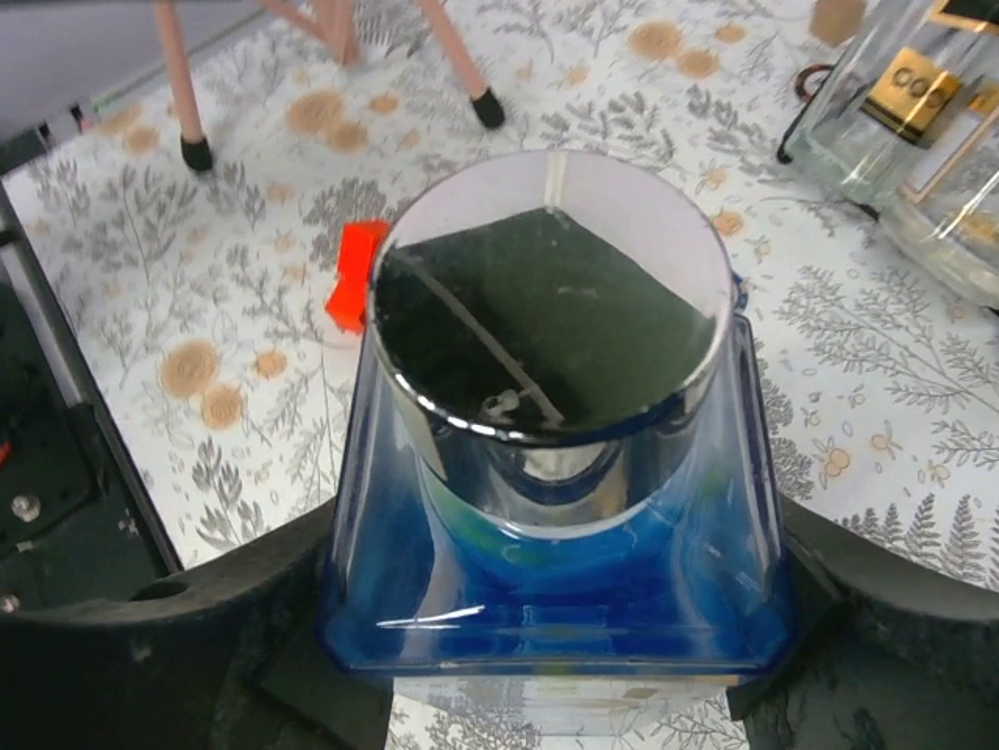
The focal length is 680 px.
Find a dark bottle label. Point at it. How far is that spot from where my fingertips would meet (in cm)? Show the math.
Where the fingertips would meet: at (559, 466), depth ≈ 14.9 cm
Dark bottle label: at (913, 92), depth ≈ 35.3 cm
Ahead = object depth − fingertip depth = 35.3 − 14.9 = 20.4 cm
Right of the fingertips ≈ 18.6 cm
Down from the fingertips ≈ -17.1 cm
Total distance = √(ahead² + right² + down²) = √(20.4² + 18.6² + (-17.1)²) = 32.5 cm
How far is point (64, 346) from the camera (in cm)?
45.4
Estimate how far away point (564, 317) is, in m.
0.069
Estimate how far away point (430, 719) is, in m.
0.335
